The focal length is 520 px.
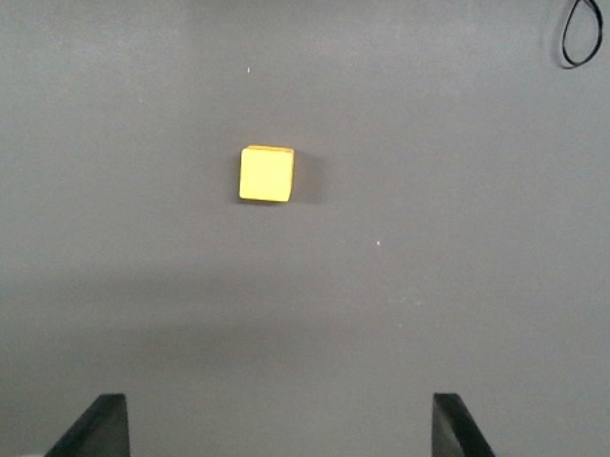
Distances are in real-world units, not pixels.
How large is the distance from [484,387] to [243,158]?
39.3cm

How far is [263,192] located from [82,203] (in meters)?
0.214

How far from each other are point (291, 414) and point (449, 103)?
0.407 metres

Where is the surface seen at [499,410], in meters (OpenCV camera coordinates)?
(0.235, 0.221, 0.626)

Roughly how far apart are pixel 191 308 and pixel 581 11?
0.530 m

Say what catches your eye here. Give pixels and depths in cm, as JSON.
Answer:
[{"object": "block", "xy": [264, 174], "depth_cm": 53.0}]

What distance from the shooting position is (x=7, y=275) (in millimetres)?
602

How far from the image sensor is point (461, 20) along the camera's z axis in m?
0.534

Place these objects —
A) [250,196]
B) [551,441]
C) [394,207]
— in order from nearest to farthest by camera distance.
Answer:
1. [250,196]
2. [394,207]
3. [551,441]

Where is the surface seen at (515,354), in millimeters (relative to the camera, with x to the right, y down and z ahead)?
(248, 149, 610)

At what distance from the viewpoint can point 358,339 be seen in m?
0.610

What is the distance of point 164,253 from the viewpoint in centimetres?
59.3

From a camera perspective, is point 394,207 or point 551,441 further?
point 551,441

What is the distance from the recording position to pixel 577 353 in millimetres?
608

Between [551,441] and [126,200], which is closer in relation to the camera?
[126,200]

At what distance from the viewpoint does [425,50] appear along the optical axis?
54.1 centimetres

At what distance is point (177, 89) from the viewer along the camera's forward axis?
0.554 meters

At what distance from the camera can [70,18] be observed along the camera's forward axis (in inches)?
21.28
